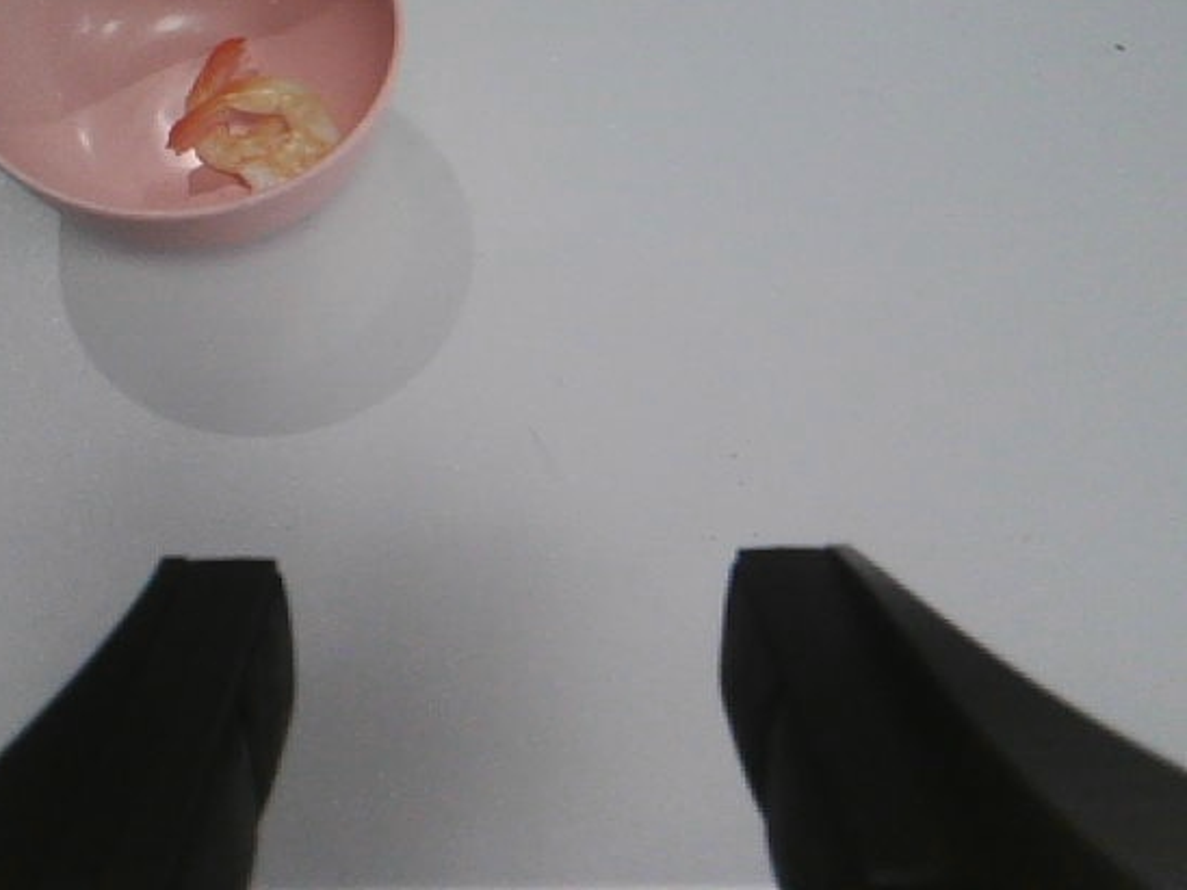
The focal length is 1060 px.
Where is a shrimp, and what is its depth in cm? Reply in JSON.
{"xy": [256, 126], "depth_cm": 35.3}
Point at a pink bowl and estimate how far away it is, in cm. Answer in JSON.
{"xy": [87, 18], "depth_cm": 35.3}
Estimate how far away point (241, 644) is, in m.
0.094
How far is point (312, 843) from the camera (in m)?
0.288
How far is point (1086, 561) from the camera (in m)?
0.331
